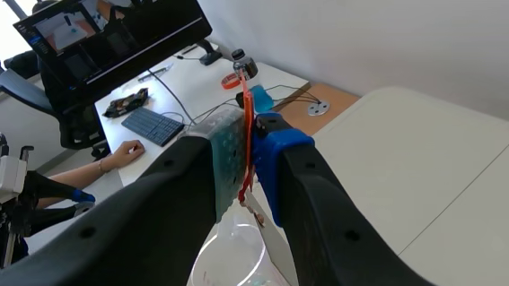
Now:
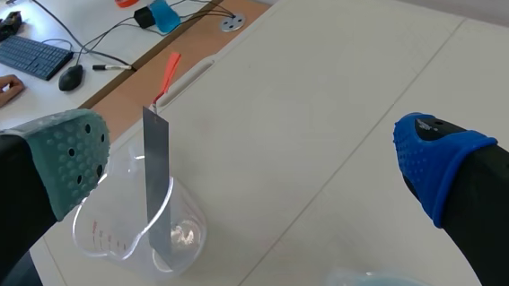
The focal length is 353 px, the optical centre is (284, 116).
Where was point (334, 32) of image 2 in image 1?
[404, 132]
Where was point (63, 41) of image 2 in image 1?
[177, 114]
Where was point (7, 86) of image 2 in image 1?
[132, 149]
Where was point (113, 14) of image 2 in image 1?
[218, 94]
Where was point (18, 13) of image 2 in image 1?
[146, 89]
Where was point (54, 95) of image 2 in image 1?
hidden
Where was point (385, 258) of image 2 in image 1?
out of view
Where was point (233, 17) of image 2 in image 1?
[319, 103]
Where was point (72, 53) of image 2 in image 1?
[183, 125]
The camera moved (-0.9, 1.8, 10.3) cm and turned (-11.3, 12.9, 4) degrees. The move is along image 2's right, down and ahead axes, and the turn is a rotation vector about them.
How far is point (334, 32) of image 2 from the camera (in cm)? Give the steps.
Same point in image 1: (404, 132)
Lens distortion: small
Corrected for the turn = (404, 132) rotated by (11.3, -12.9, -4) degrees = (319, 57)
Disparity in y = 57 - 32 = 25 px
Pixels from centre = 57 - 116 = -59 px
Depth = (focal length · move down - pixels from centre · move ahead) / disparity = (353 · 1.8 - (-59) · 10.3) / 25 = (635.4 - (-607.7)) / 25 = 1243.1 / 25 = 49.7 cm
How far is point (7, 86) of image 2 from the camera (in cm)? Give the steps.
Same point in image 1: (132, 149)
Lens distortion: too large to triangulate
Depth ≈ 103.0 cm
